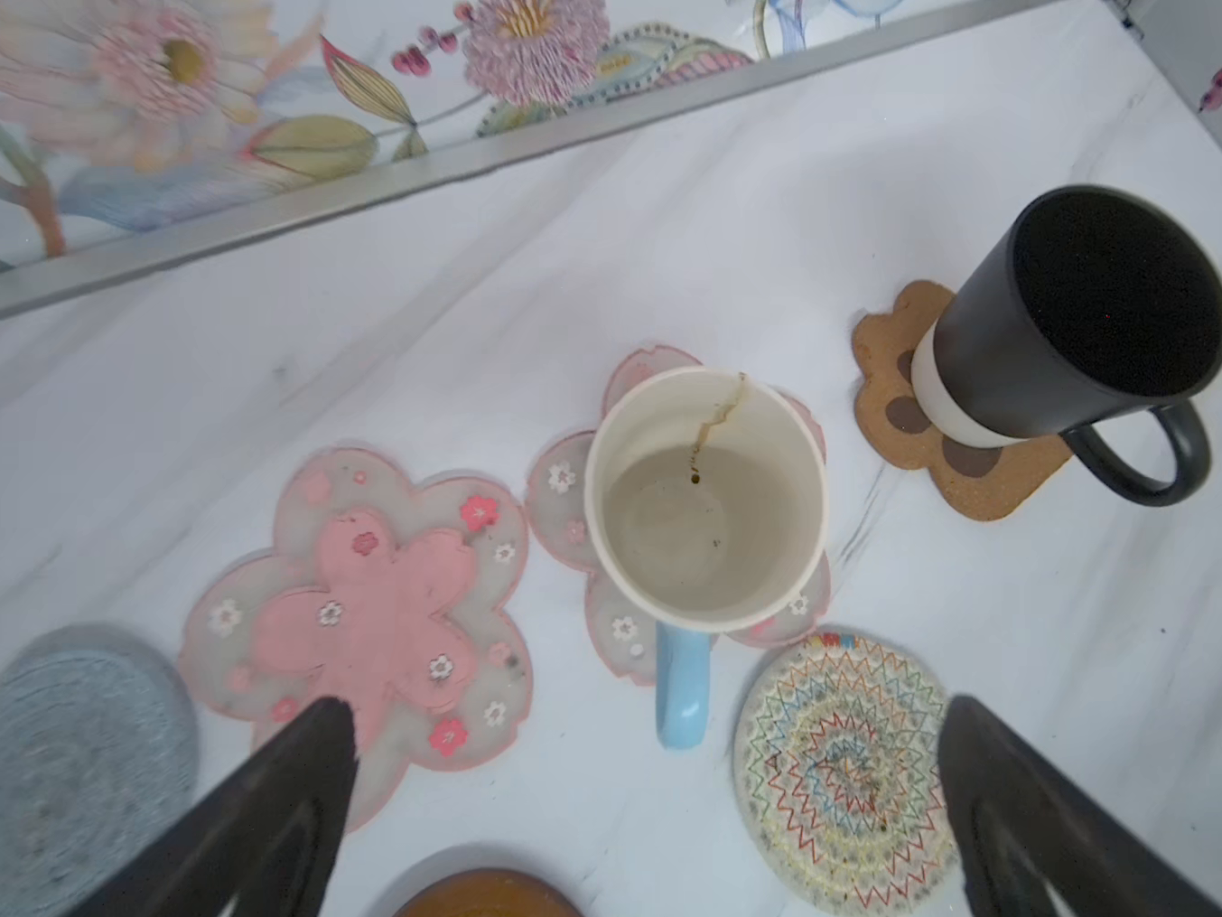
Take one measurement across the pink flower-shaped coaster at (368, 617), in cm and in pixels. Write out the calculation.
Physical size ≈ 14.5 cm
Edges: (273, 528), (515, 733)
Apparent size = √((515 - 273)² + (733 - 528)²) = 317 px
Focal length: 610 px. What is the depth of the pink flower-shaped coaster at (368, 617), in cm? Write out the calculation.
Distance = focal length · physical size / apparent size = 610 · 14.5 / 317 = 27.9 cm
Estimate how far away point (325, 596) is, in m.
0.282
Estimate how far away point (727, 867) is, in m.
0.260
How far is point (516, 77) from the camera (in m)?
0.377
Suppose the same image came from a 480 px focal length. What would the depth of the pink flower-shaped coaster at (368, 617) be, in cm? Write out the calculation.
Distance = focal length · physical size / apparent size = 480 · 14.5 / 317 = 22.0 cm
